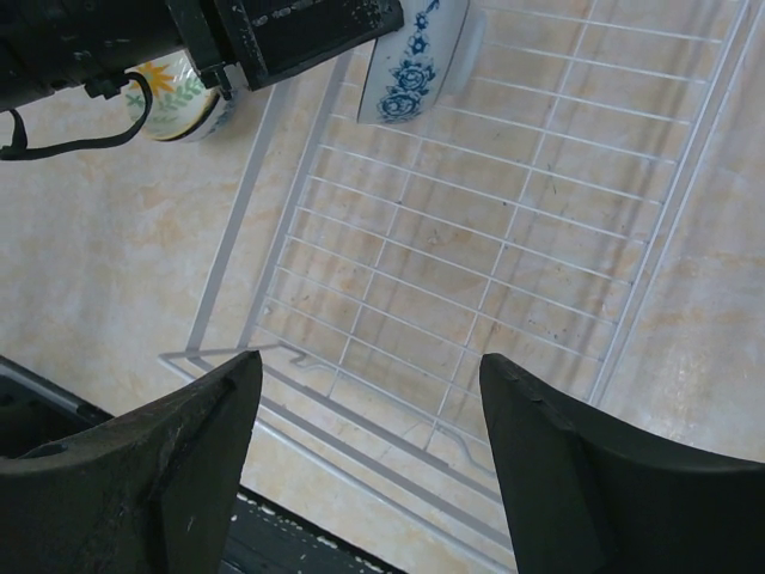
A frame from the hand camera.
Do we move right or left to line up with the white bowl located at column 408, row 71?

Easy: right.

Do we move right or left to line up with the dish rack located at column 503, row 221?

Easy: right.

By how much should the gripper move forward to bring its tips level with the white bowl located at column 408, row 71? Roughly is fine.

It's 17 cm.

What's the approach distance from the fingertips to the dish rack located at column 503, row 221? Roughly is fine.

Around 20 cm forward.

